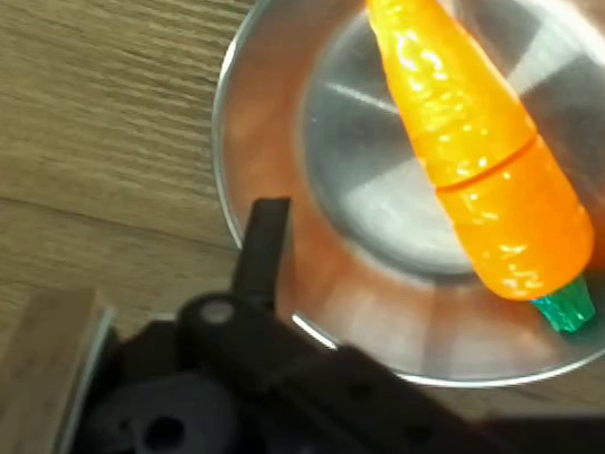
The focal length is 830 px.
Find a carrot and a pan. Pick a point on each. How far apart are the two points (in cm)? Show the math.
Carrot: at (461, 125), depth ≈ 21.3 cm
Pan: at (260, 114), depth ≈ 23.3 cm
Difference across the image ≈ 5.4 cm
Depth difference = 23.3 - 21.3 = 2.0 cm
Total distance = sqrt(difference across the image^2 + depth difference^2) = sqrt(5.4^2 + 2.0^2) = 5.8 cm
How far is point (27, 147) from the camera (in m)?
0.262
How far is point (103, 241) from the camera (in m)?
0.268
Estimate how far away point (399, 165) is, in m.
0.249
